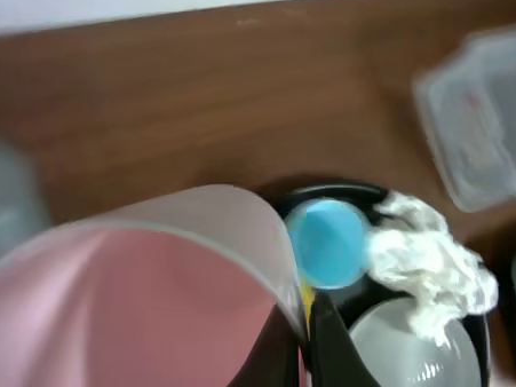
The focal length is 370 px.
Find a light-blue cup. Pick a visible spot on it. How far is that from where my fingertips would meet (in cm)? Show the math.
Where the fingertips would meet: pixel (303, 313), depth ~ 9.5 cm
Light-blue cup: pixel (327, 226), depth ~ 34.1 cm
Ahead = object depth - fingertip depth = 34.1 - 9.5 = 24.6 cm
Right of the fingertips ~ 1.9 cm
Down from the fingertips ~ 0.7 cm
Straight-line distance = sqrt(ahead**2 + right**2 + down**2) = sqrt(24.6**2 + 1.9**2 + 0.7**2) = 24.7 cm
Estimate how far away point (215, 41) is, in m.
0.42
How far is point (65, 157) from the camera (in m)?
0.35
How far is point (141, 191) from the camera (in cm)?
36.2
